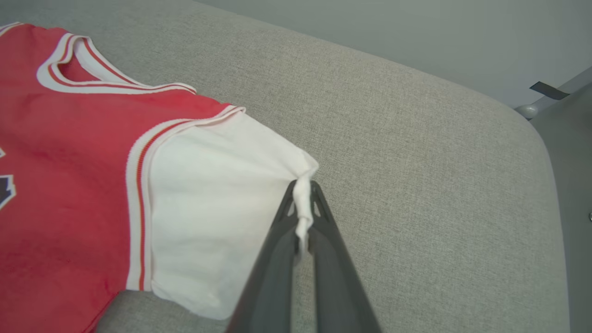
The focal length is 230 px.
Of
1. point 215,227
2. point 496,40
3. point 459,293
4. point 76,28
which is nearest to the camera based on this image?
point 215,227

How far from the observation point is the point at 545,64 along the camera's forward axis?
1.179 ft

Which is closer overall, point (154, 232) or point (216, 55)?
point (154, 232)

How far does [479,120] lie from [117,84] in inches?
15.22

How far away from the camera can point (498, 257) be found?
0.20 metres

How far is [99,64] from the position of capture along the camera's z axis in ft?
0.72

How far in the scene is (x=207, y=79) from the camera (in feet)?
0.75

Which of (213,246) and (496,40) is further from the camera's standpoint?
(496,40)

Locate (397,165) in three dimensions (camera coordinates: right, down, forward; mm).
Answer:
(98, 0, 219)

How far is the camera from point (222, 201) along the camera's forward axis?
4.92 inches

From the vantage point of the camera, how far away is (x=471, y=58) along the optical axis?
1.316 feet

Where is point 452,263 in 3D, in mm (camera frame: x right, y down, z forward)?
(136, 85, 194)

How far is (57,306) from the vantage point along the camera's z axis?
0.14 metres

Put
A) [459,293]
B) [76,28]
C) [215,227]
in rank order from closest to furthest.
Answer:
[215,227] → [459,293] → [76,28]

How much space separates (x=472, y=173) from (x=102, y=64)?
389mm

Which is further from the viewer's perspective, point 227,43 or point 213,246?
point 227,43

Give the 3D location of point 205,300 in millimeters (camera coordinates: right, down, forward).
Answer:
(-53, 80, 132)

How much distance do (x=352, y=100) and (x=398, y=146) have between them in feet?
0.22

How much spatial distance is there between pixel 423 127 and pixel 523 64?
31.6 centimetres

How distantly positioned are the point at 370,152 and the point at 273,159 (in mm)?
126

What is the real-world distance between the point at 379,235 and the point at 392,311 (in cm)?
5.7

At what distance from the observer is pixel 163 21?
0.26 m

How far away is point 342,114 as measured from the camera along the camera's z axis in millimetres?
234
